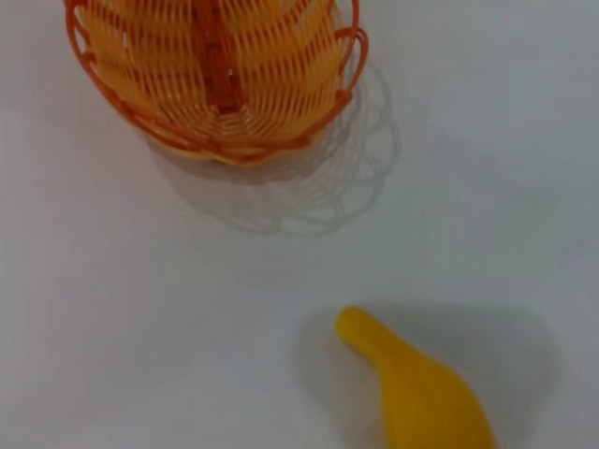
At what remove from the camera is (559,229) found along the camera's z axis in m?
0.247

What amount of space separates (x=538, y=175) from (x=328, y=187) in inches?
3.81

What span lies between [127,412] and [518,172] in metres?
0.192

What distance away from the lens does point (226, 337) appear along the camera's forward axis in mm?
213

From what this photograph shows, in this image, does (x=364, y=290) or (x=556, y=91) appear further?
(x=556, y=91)

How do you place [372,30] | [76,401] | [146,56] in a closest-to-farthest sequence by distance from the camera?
[76,401], [146,56], [372,30]

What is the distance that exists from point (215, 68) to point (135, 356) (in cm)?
13.8

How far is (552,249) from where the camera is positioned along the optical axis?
0.242 meters

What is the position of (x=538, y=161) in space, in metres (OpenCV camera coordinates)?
(0.108, -0.029, 0.264)

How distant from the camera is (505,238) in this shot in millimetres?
243

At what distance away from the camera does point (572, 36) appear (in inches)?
12.00

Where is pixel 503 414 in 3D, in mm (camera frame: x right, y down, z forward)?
(72, 69, 207)

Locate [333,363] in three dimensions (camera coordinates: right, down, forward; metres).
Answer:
(0.011, 0.052, 0.211)

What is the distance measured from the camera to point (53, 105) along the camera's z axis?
260mm

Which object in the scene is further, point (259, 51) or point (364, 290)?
point (259, 51)

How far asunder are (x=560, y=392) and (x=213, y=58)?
20.7 centimetres

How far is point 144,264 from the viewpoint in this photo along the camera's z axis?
0.225m

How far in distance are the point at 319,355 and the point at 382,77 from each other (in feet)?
0.474

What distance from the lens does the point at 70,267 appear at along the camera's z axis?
22.2 cm

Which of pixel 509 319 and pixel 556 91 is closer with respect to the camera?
pixel 509 319

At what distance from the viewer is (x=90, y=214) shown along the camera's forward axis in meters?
0.234

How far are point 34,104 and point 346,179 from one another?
0.145 m

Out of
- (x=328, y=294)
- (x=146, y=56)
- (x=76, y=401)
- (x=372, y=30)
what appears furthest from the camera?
(x=372, y=30)
